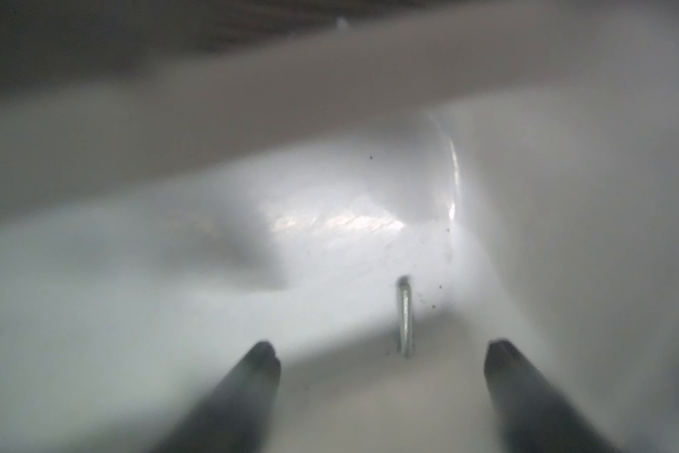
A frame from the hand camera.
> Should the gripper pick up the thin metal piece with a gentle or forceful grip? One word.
Gentle
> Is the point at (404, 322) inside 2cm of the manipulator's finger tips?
no
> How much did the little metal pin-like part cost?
Can't tell from a photo
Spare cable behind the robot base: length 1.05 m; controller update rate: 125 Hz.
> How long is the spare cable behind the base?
The spare cable is 1.05 m long.
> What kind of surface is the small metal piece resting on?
A smooth, whitish surface
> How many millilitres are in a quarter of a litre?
250 millilitres
